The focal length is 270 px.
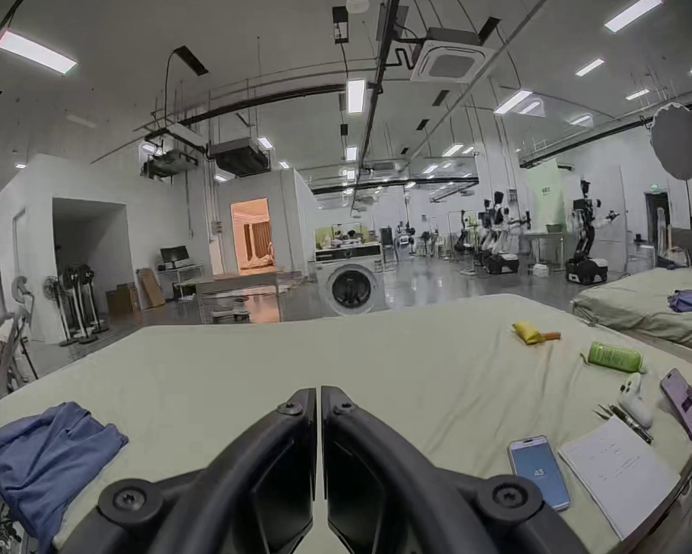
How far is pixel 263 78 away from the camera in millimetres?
5139

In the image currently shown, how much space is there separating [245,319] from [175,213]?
4.728 m

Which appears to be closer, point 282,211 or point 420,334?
point 420,334

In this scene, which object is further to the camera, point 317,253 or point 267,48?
point 267,48

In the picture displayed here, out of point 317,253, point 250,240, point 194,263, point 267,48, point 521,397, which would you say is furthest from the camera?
point 250,240

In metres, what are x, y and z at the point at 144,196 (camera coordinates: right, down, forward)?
(-4.682, -1.911, 4.845)

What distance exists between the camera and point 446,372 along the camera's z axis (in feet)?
1.995

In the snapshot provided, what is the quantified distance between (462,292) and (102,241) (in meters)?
7.344

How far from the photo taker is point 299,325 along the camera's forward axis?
1134 millimetres

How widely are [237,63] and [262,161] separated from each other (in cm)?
275.2

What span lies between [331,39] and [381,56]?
222.4 cm

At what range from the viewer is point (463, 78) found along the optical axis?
317.2cm

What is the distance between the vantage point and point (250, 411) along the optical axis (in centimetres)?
51.9

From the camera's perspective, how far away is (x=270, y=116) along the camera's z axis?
7.347m

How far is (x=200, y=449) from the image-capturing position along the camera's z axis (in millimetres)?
382

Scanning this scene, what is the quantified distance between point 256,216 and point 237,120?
3433 millimetres

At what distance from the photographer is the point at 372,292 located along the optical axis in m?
2.382

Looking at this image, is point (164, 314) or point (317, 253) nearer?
point (317, 253)

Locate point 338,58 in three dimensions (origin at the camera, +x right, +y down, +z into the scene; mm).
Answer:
(-66, -5117, 4880)

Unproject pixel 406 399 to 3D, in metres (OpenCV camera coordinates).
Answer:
(0.134, 0.261, 0.529)

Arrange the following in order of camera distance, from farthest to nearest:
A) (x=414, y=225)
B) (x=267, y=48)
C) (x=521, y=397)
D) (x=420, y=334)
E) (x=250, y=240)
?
(x=414, y=225)
(x=250, y=240)
(x=267, y=48)
(x=420, y=334)
(x=521, y=397)

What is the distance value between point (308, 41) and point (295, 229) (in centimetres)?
480.3

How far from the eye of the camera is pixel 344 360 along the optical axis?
0.749 m
